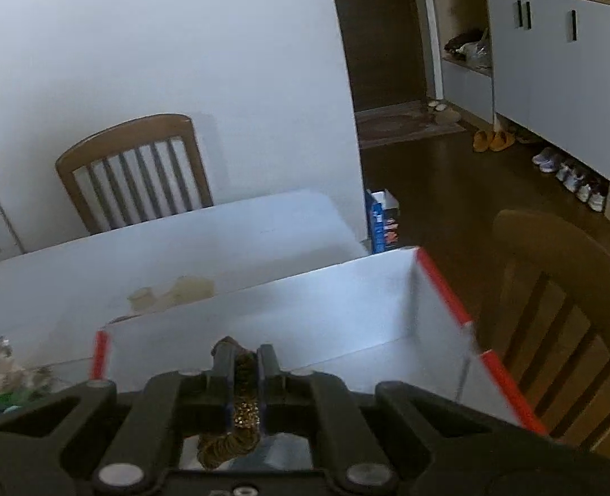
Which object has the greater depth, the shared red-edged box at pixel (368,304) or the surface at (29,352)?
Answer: The surface at (29,352)
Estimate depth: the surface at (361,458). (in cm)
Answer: 6.2 cm
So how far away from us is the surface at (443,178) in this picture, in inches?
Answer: 85.4 in
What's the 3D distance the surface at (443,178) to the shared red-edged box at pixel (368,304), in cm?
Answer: 197.6 cm
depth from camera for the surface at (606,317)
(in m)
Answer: 0.377 m
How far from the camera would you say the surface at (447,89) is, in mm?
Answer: 2783 mm
